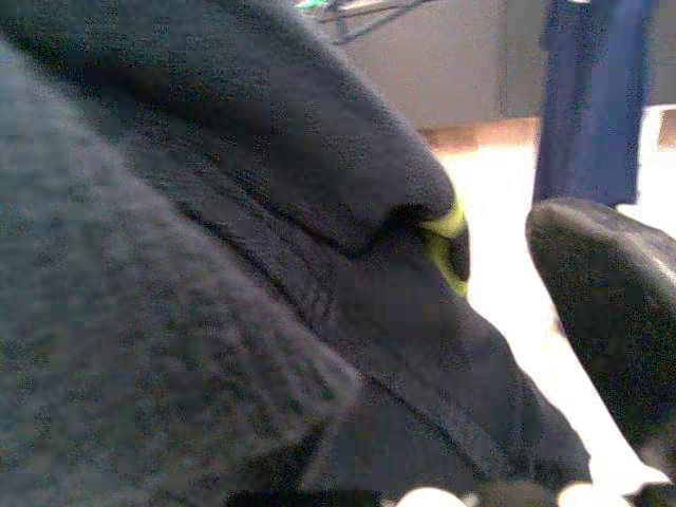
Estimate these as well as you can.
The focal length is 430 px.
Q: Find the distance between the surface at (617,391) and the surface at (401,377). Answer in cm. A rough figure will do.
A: 4
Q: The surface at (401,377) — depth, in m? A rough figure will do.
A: 0.10
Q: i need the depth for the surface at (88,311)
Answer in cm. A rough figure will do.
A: 6
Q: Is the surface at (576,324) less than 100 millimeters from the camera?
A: yep
